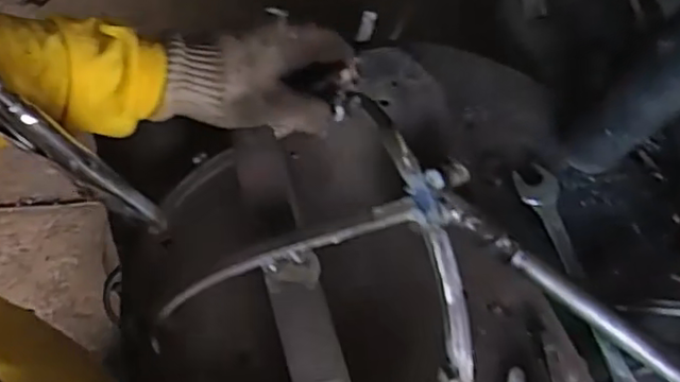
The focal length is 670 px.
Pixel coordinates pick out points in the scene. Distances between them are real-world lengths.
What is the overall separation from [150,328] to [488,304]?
0.782 ft

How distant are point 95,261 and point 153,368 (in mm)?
920

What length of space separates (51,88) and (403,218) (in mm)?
219

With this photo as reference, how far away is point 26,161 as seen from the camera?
1.349 m

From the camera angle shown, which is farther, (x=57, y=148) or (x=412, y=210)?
(x=412, y=210)

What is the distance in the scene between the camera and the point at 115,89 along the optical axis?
40.3 centimetres

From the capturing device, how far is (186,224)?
0.482 m

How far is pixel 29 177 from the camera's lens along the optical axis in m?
1.346

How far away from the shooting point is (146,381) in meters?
0.429

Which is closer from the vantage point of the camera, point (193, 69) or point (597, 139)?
point (193, 69)

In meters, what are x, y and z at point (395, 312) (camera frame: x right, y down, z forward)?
(0.039, 0.088, 0.502)

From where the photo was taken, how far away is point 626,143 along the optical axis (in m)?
0.522

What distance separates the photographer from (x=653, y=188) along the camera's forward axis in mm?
581

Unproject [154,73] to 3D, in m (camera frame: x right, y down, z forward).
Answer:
(-0.118, -0.074, 0.413)

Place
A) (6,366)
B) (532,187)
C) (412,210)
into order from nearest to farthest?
(6,366), (412,210), (532,187)

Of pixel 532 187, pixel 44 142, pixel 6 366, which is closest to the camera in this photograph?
pixel 6 366

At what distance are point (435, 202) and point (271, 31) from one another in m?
0.169

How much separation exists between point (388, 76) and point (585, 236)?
20.2 cm

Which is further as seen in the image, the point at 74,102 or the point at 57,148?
the point at 74,102

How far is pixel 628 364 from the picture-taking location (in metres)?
0.506

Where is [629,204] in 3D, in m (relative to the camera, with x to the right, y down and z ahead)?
(0.232, 0.010, 0.569)

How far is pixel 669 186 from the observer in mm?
580

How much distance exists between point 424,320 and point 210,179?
187 millimetres
